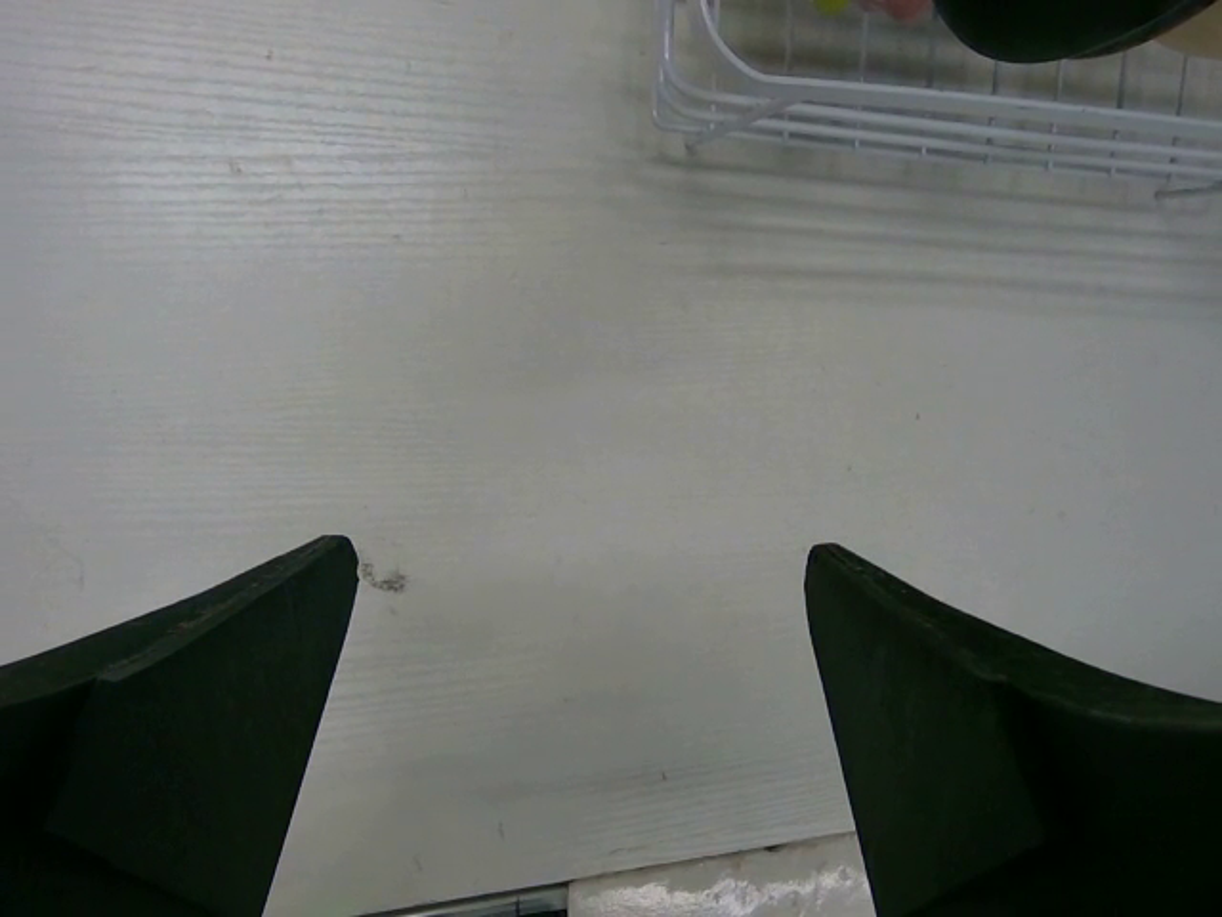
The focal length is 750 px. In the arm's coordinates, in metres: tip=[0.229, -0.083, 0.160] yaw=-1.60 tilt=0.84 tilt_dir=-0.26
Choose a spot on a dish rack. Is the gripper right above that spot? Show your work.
Dish rack: pixel (808, 52)
Going straight down, the gripper lands at: (495, 485)
Offset right in the picture ~ 0.124 m
Offset up in the picture ~ 0.175 m
Picture right, in the arm's axes = (cos(yaw), sin(yaw)) = (cos(-1.60), sin(-1.60)) = (-0.029, -1.000)
Picture up, in the arm's axes = (-sin(yaw), cos(yaw)) = (1.000, -0.029)
Move = offset right * picture right + offset up * picture up = 0.124 * (-0.029, -1.000) + 0.175 * (1.000, -0.029) = (0.171, -0.129) m
New position = tip + move = (0.229, -0.083) + (0.171, -0.129) = (0.400, -0.212) m
Distance to move = sqrt(0.171**2 + (-0.129)**2) = 0.214 m
Lined up (within 0.02 m)? 0.214 >= 0.02, so no
